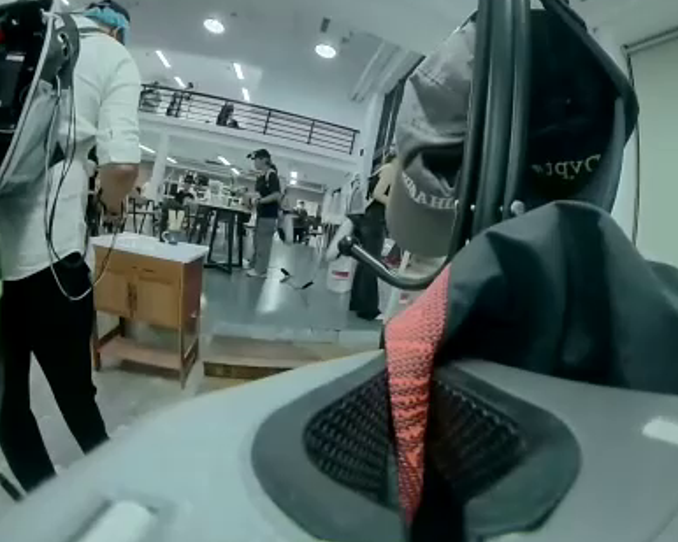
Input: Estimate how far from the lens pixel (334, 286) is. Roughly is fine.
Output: 302 cm
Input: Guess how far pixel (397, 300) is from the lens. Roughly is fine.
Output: 224 cm
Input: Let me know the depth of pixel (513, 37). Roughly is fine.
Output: 13 cm
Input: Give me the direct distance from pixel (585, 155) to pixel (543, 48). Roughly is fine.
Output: 10 cm
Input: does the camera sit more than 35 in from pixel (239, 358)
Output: Yes
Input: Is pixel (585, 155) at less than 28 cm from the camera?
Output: Yes
